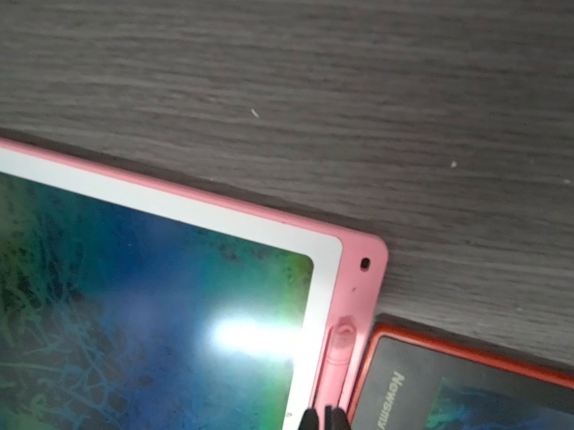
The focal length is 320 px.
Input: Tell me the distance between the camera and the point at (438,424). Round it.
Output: 11 cm.
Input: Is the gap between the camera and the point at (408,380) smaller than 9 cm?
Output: No.
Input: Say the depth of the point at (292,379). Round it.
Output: 12 cm.
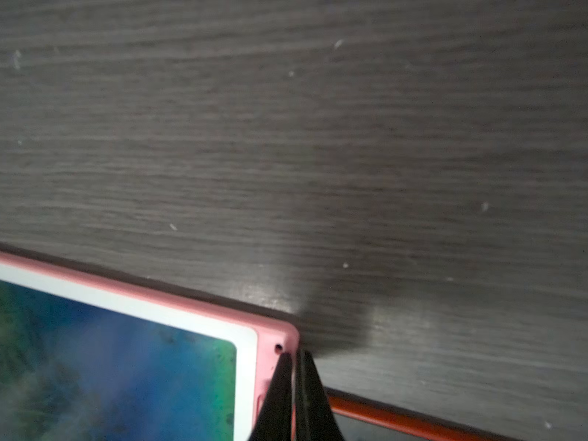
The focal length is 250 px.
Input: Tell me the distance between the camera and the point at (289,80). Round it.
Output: 7 cm.
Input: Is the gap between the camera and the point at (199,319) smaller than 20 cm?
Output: Yes.
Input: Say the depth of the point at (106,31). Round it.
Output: 8 cm.
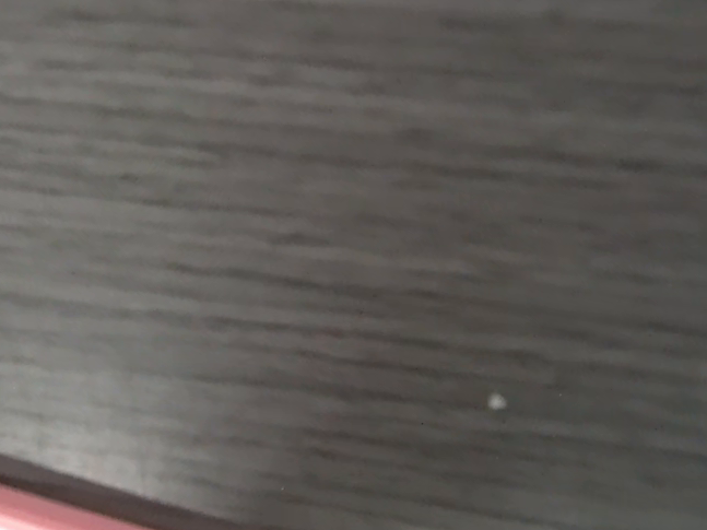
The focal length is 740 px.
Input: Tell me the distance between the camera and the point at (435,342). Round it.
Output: 8 cm.
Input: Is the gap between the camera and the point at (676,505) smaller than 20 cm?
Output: Yes.
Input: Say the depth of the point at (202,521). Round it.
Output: 9 cm.
